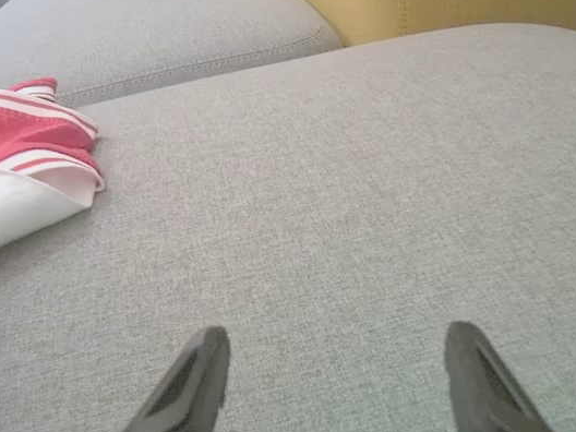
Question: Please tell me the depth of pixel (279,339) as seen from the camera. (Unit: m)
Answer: 0.196 m

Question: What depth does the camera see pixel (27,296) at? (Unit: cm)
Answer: 23.6 cm

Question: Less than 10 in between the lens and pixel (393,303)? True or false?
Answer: True

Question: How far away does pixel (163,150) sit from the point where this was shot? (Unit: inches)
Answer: 13.1 in

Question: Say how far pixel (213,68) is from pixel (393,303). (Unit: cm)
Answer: 53.0 cm

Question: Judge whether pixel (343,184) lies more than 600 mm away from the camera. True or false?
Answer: False

